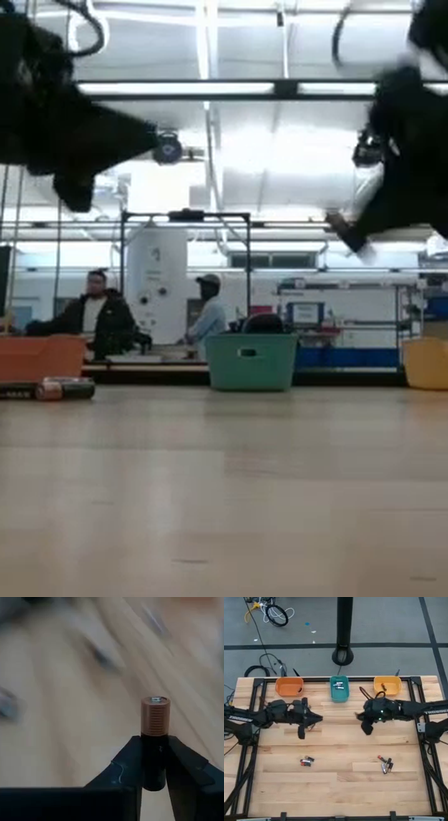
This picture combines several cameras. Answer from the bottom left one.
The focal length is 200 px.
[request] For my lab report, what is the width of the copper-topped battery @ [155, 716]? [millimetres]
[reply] 14 mm
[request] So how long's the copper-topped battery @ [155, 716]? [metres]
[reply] It comes to about 0.020 m.
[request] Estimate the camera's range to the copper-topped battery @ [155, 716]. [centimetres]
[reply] Roughly 9.5 cm from the viewpoint.
